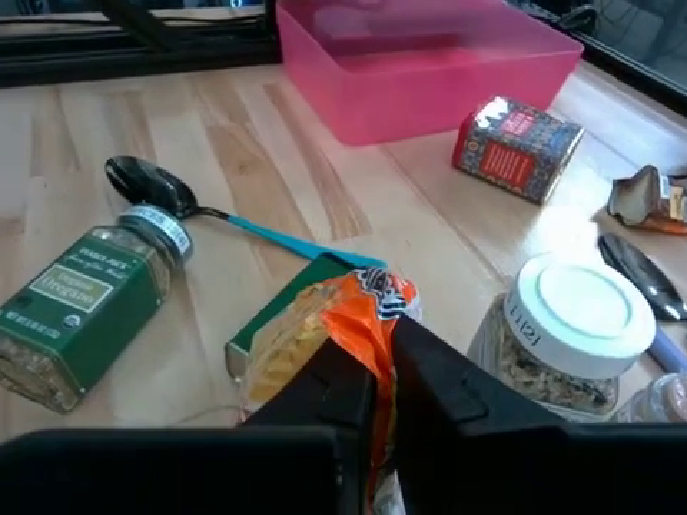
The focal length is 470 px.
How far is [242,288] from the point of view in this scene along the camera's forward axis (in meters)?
0.279

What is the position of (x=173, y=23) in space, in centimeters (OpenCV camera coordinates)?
(-19.3, -26.7, 52.6)

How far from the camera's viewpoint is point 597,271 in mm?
162

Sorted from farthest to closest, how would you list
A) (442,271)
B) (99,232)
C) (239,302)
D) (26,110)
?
(26,110), (442,271), (239,302), (99,232)

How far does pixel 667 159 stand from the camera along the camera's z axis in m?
0.432

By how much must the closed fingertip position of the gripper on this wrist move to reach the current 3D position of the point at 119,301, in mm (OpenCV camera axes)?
(-117, 3, 113)

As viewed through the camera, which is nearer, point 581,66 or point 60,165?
point 60,165

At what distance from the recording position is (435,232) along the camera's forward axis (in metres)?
0.332

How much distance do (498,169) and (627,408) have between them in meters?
0.208

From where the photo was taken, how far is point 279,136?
1.323ft

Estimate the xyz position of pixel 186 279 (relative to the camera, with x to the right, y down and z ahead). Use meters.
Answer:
(-0.094, 0.013, 0.281)

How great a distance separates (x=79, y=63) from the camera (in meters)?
0.433

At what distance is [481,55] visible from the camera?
1.827 feet

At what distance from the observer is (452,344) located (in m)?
0.265

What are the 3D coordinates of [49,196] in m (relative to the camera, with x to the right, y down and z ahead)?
(-0.205, -0.042, 0.322)

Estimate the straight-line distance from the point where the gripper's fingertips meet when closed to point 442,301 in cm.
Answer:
18.5

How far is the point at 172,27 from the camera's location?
18.40 inches

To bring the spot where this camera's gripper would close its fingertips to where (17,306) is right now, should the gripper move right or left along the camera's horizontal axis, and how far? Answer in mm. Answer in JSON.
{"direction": "left", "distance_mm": 155}

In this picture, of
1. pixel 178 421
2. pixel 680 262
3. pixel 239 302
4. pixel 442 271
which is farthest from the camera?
pixel 680 262

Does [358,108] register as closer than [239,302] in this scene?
No

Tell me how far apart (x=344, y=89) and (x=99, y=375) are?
10.30 inches

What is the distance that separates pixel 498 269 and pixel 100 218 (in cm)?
26.9

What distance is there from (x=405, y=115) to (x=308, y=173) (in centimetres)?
10.1

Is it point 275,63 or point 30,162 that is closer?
point 30,162

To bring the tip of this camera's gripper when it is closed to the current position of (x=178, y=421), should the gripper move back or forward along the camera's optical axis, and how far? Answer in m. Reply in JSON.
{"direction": "forward", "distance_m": 0.109}

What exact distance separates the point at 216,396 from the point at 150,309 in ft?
0.201

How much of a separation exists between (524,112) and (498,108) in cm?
2.2
